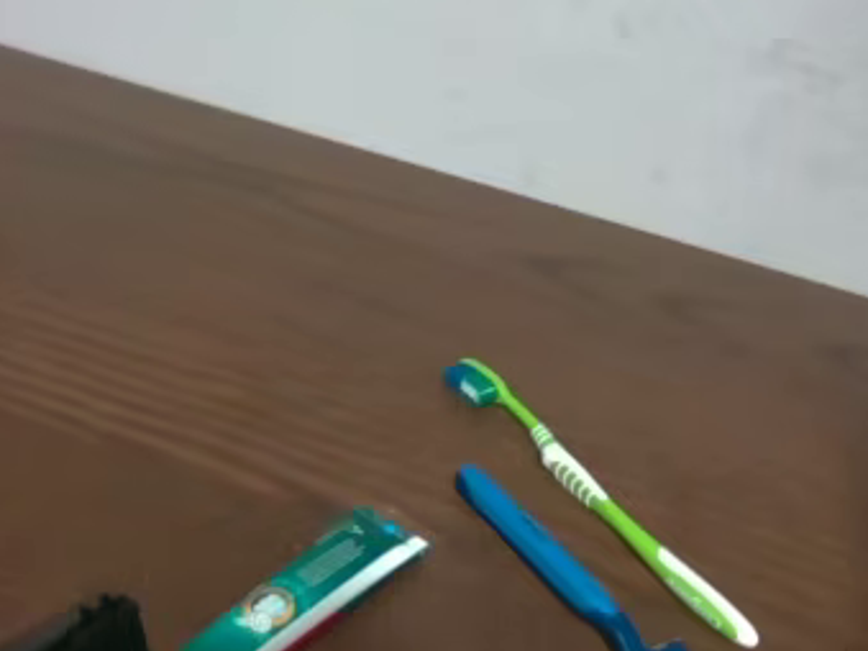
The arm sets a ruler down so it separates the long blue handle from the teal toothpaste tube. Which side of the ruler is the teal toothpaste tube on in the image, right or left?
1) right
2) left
2

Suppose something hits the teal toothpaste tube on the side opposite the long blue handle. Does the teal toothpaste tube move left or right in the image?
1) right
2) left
1

